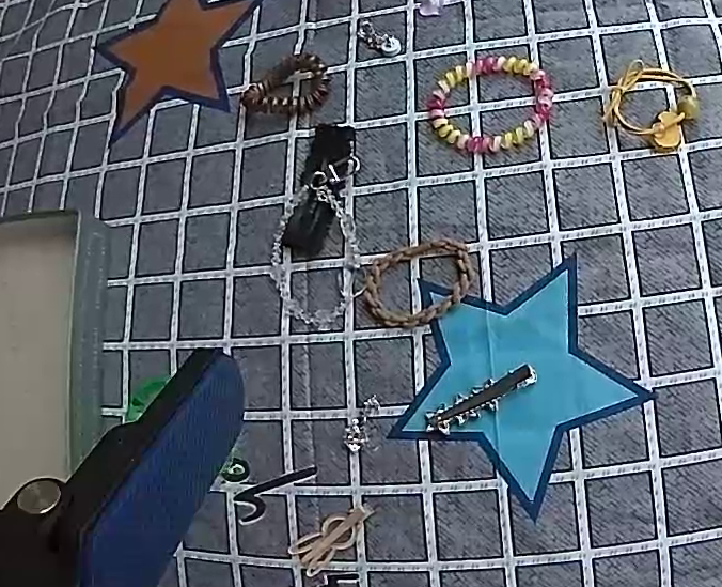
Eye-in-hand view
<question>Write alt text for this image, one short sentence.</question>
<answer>Bracelets, hair ties and hair clips spread over a grey checked cloth with star designs, with a blue-padded gripper part at the lower left.</answer>
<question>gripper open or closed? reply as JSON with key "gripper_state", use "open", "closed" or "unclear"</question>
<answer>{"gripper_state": "unclear"}</answer>
<question>Which of the silver hair clip at (481,400) and pixel (144,277) is at the greater distance from the camera?</question>
<answer>pixel (144,277)</answer>
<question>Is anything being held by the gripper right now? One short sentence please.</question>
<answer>No held object is visible; only a blue-faced black gripper part shows at the lower left.</answer>
